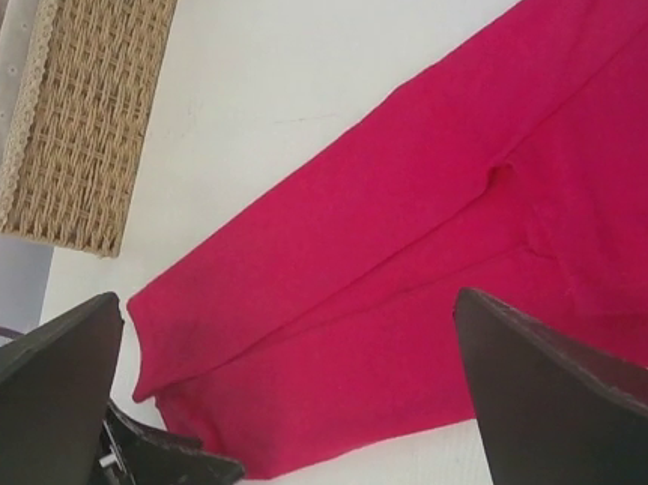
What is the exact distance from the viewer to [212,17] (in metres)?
0.648

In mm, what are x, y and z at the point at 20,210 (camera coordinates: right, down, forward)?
(-315, -33, 590)

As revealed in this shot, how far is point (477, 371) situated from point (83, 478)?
90 mm

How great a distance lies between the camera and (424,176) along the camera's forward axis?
43.1cm

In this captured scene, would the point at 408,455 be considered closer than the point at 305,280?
Yes

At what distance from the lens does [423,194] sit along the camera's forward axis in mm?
429

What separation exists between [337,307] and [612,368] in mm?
367

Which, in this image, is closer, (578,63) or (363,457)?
(578,63)

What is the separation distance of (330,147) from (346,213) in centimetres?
6.3

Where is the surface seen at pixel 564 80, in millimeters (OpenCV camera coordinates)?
(153, -104, 380)

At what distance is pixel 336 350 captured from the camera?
45.1 centimetres

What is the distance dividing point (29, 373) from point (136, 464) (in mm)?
340

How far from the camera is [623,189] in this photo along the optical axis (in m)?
0.345

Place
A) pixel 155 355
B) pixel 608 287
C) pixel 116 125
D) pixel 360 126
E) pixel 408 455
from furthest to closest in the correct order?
pixel 116 125 → pixel 155 355 → pixel 360 126 → pixel 408 455 → pixel 608 287

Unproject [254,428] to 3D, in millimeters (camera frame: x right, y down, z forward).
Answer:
(-58, 156, 490)

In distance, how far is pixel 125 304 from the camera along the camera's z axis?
25.68 inches

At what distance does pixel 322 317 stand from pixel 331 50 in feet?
0.780

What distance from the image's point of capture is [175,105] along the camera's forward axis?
664 mm

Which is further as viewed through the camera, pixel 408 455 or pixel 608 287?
pixel 408 455

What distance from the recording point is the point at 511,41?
406 millimetres

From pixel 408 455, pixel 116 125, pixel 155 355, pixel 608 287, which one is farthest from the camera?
pixel 116 125

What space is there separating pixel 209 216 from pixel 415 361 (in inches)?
10.76

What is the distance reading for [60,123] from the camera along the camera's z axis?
611mm
